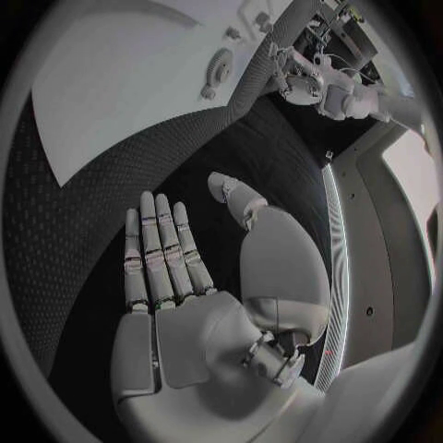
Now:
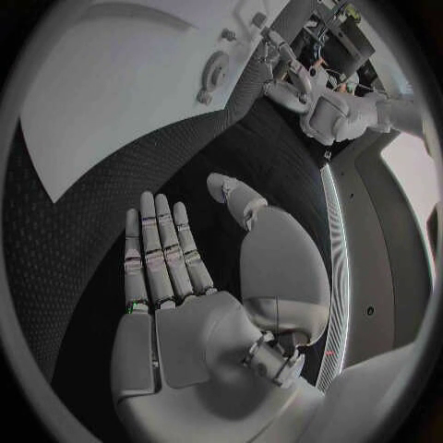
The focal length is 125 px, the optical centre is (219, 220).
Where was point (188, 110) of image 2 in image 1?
[193, 104]
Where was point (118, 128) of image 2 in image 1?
[125, 118]
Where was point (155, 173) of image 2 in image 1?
[158, 165]
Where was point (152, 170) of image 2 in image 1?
[156, 162]
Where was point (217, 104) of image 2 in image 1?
[220, 100]
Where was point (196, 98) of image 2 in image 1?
[200, 93]
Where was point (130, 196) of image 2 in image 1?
[133, 187]
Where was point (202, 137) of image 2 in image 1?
[205, 133]
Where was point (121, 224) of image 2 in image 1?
[124, 216]
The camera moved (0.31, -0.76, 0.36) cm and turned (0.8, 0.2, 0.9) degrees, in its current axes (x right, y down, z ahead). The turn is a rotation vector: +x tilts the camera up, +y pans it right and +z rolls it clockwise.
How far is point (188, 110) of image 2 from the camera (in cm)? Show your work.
In image 1: (193, 104)
Lens distortion: too large to triangulate
Depth ≈ 17.8 cm
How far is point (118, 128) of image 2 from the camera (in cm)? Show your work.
In image 1: (125, 118)
Lens distortion: too large to triangulate
Depth ≈ 8.8 cm
